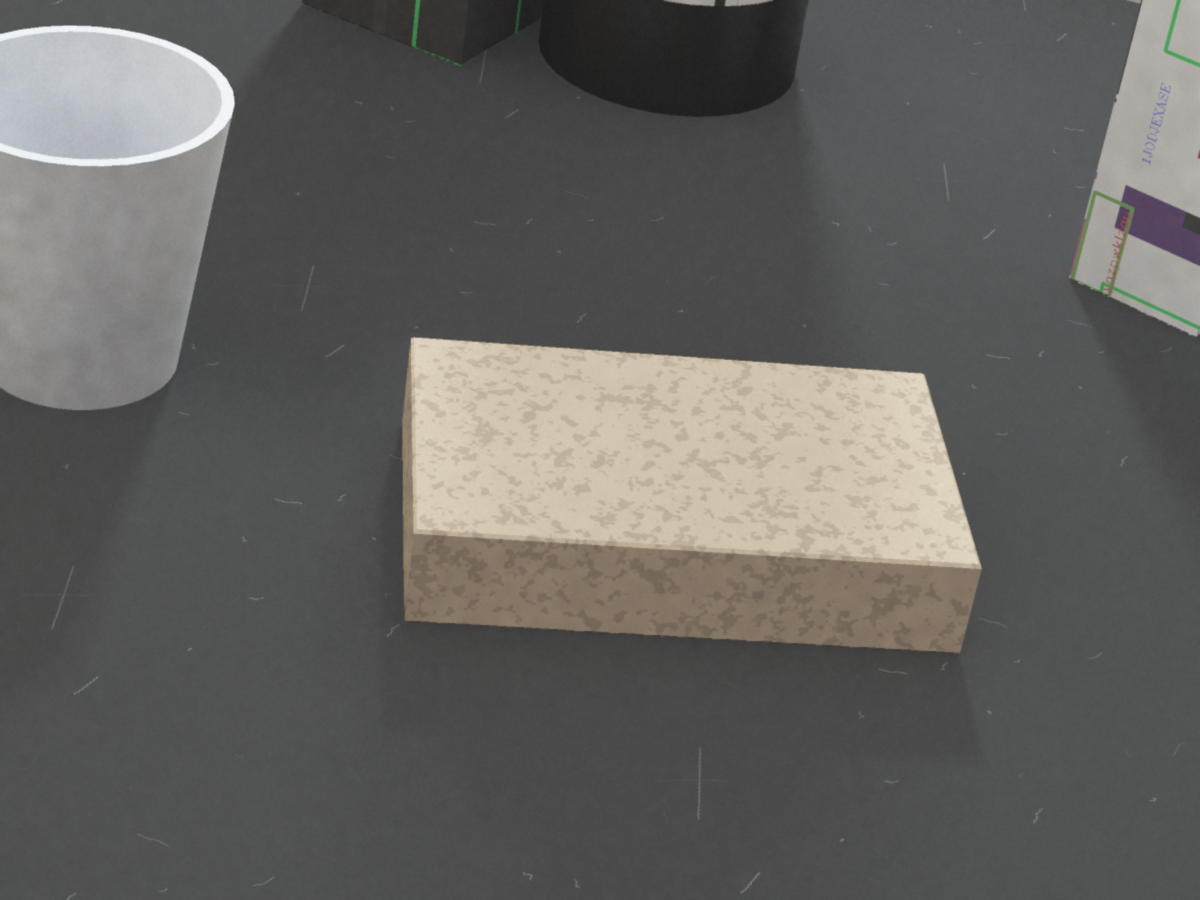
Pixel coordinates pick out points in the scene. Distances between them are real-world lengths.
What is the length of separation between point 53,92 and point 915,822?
11.76 inches

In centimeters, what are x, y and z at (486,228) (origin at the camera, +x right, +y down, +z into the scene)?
(-3.4, -6.6, 81.6)

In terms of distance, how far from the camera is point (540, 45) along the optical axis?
918mm

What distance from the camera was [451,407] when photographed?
2.247ft

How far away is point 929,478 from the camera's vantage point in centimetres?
68.6

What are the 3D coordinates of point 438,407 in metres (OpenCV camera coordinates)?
(-0.041, -0.011, 0.684)

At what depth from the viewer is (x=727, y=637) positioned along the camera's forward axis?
26.17 inches

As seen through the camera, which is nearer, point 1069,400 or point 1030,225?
point 1069,400

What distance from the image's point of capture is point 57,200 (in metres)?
0.665

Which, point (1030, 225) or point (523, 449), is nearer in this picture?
point (523, 449)

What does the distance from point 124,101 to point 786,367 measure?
0.189 m

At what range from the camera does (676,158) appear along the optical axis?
0.868m

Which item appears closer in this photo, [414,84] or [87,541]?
[87,541]

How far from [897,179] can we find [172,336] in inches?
10.55

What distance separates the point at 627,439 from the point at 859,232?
0.187 metres

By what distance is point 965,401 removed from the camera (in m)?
0.770

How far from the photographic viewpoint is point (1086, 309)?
82.1cm
